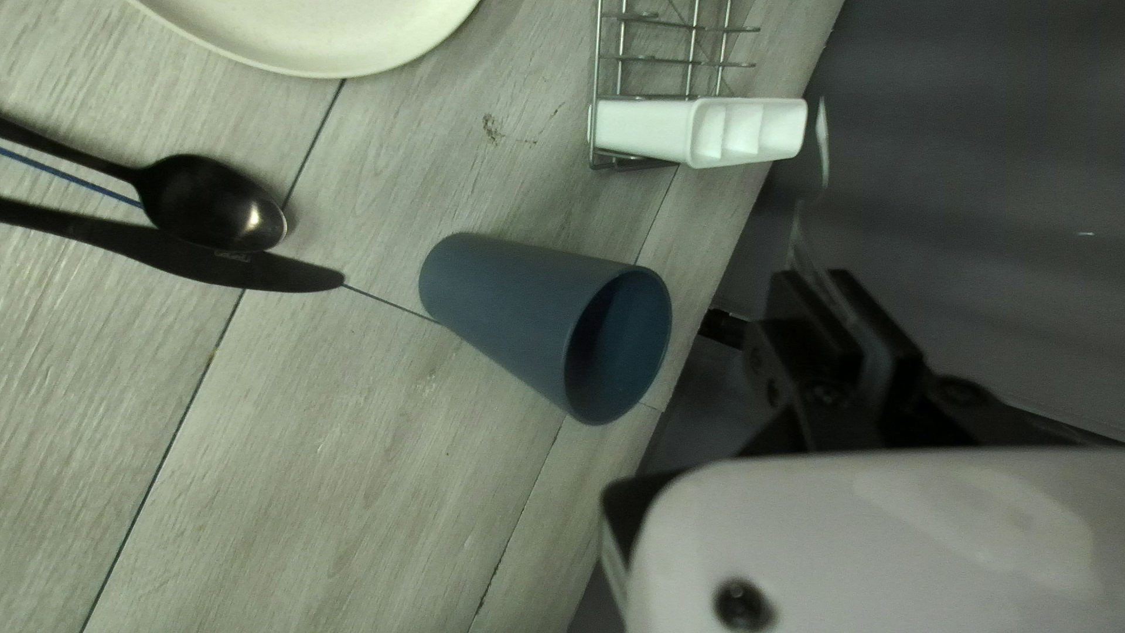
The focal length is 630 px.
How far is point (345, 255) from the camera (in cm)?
36.8
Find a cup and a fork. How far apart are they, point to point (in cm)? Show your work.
Cup: pixel (515, 310), depth ≈ 32.1 cm
Fork: pixel (822, 147), depth ≈ 72.0 cm
Gap in the image plane ≈ 37.5 cm
Depth gap = 72.0 - 32.1 = 39.9 cm
Total distance = √(gap in the image plane² + depth gap²) = √(37.5² + 39.9²) = 54.8 cm
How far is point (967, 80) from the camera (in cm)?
64.2
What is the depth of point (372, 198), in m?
0.370
